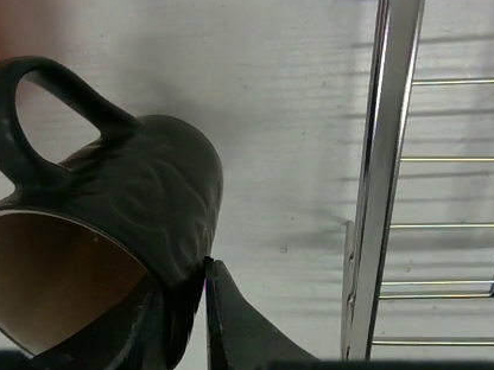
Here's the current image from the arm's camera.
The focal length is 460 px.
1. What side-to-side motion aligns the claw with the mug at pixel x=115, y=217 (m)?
0.015 metres left.
